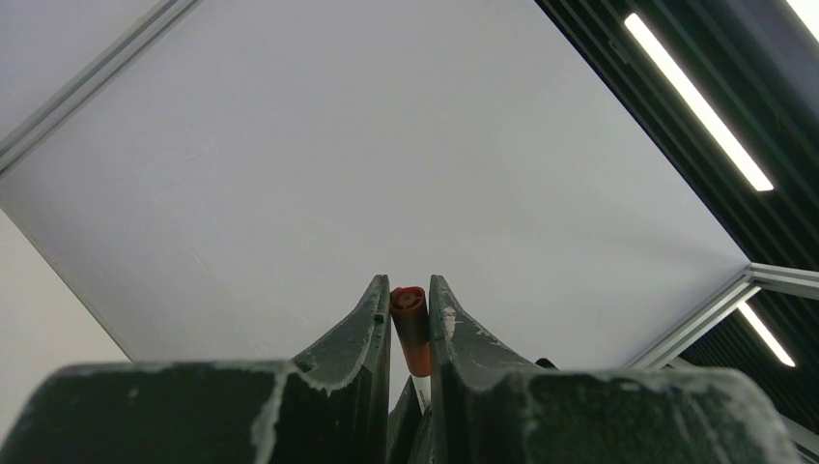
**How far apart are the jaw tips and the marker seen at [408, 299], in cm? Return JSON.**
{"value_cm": 1.8}

